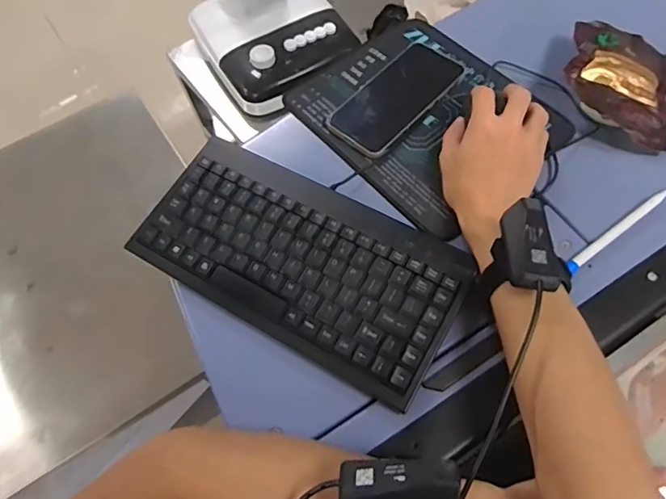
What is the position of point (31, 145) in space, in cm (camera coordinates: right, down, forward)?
(-54.6, -18.8, 88.4)

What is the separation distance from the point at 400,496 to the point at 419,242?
0.719ft

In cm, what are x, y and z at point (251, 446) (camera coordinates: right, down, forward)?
(-5.5, 13.5, 33.3)

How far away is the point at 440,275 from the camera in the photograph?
414 mm

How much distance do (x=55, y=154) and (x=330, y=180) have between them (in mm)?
632

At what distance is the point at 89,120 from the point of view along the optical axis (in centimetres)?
88.6

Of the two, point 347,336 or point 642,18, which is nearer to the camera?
point 347,336

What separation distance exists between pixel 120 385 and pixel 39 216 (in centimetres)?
34.5

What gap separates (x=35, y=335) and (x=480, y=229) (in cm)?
68.7

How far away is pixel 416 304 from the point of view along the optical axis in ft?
1.333

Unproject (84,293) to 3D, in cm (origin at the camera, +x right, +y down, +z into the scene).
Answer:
(-40.2, 7.1, 78.8)

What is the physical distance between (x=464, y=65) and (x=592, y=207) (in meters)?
0.211

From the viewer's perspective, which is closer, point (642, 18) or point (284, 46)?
point (642, 18)

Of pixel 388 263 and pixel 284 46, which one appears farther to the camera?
pixel 284 46

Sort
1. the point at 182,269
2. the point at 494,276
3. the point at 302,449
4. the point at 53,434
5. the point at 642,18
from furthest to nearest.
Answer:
the point at 53,434 > the point at 642,18 > the point at 182,269 > the point at 494,276 > the point at 302,449

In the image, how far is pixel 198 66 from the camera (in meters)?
1.027

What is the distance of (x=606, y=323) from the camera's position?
16.38 inches

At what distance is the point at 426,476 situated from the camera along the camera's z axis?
28.4 cm

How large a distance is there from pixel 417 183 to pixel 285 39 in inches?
21.54

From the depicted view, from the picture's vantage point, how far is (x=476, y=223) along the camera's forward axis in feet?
1.409

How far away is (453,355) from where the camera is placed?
16.12 inches

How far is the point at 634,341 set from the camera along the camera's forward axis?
1.340 ft

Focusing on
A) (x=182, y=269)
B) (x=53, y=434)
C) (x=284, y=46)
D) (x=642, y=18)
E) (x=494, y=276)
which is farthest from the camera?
(x=284, y=46)
